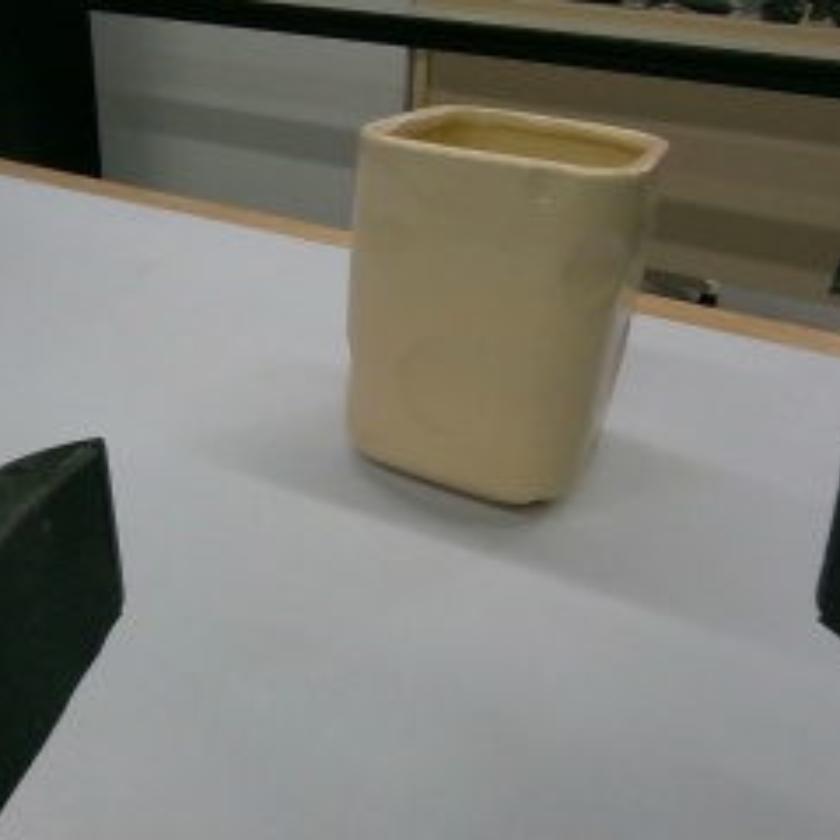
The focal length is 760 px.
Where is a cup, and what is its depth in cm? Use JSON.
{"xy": [502, 194], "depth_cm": 19.7}
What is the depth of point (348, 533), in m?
0.233
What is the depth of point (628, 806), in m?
0.161
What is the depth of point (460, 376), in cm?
22.5
